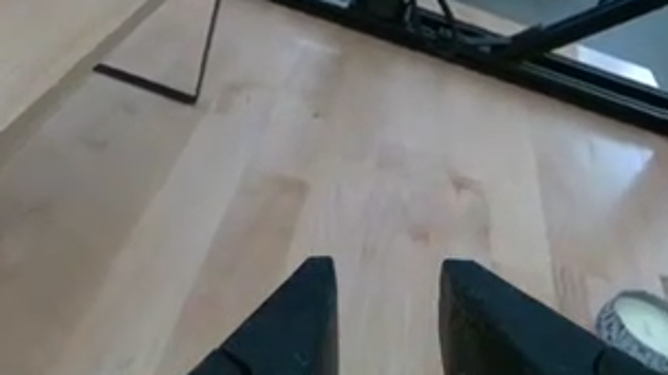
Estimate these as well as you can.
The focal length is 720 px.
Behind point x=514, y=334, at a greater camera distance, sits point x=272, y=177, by 44.3 centimeters.
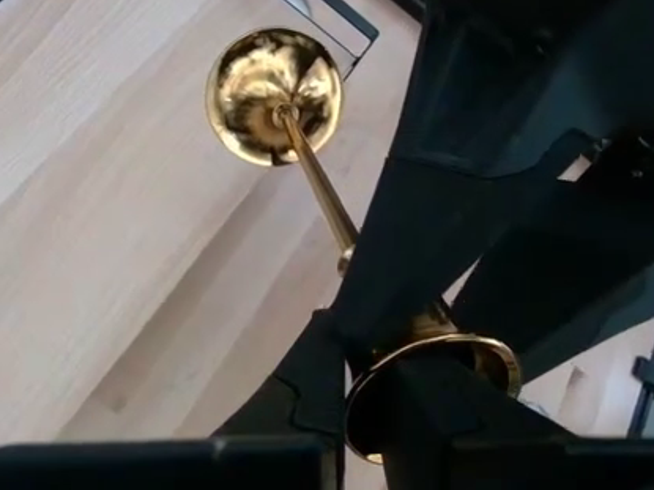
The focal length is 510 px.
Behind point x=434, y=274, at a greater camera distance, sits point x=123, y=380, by 32.9 centimeters.
